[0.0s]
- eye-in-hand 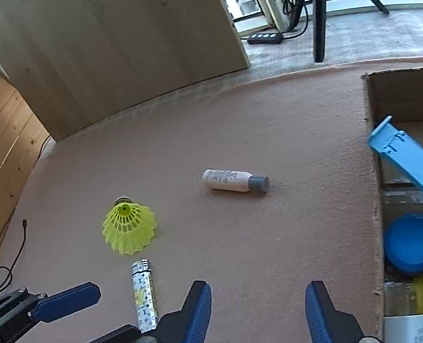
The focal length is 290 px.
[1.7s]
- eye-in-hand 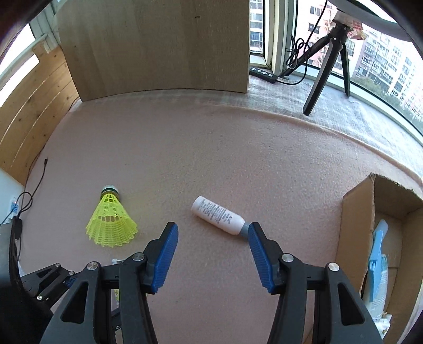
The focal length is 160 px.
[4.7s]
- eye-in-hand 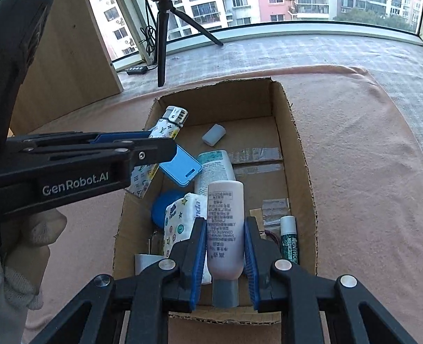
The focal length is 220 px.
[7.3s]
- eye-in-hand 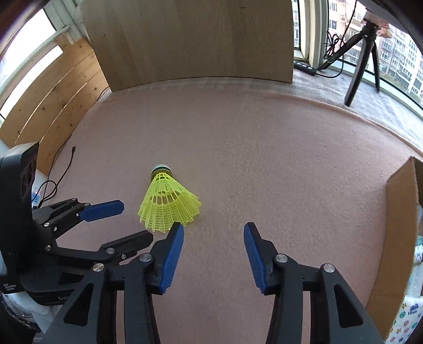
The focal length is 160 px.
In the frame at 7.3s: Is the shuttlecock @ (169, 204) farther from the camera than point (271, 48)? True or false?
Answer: False
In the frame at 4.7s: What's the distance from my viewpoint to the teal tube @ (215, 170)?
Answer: Somewhere near 0.234m.
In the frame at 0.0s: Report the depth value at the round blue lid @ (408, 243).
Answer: It's about 0.168m away.
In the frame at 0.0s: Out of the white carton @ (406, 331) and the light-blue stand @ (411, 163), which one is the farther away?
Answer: The light-blue stand is more distant.
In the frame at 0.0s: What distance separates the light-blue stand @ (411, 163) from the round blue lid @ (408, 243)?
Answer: Straight line: 0.058m.
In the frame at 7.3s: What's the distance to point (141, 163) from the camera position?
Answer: The camera is 0.235m from point (141, 163).
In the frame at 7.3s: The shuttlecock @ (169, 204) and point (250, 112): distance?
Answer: My estimate is 0.171m.
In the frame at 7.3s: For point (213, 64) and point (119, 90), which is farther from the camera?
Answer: That would be point (119, 90).
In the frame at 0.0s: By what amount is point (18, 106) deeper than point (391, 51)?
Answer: Around 0.361m deeper.
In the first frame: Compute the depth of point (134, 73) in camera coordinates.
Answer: It's roughly 0.505m from the lens.
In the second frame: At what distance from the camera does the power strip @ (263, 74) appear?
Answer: It's 0.276m away.
